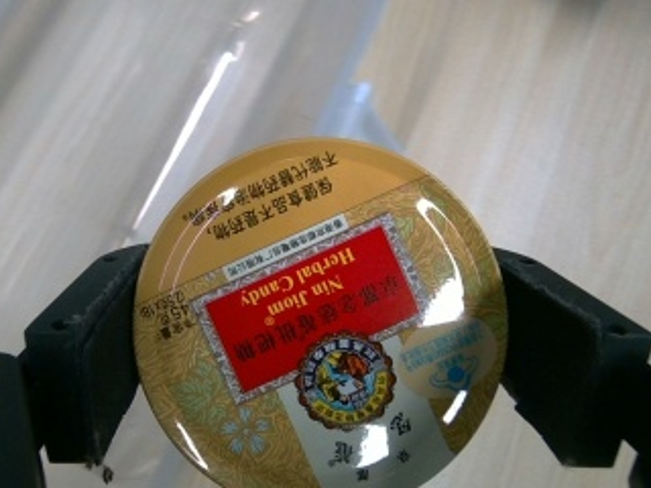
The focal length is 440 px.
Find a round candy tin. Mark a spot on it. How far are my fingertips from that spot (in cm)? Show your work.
Where the fingertips would meet: at (312, 269), depth ≈ 11.2 cm
Round candy tin: at (322, 303), depth ≈ 7.6 cm
Forward = object depth - fingertip depth = 7.6 - 11.2 = -3.6 cm
Right of the fingertips ≈ -0.2 cm
Down from the fingertips ≈ 0.4 cm
Distance = √(forward² + right² + down²) = √((-3.6)² + (-0.2)² + 0.4²) = 3.6 cm
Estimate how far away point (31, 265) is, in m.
0.230
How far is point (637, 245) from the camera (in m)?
0.240
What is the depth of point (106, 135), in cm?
24.4
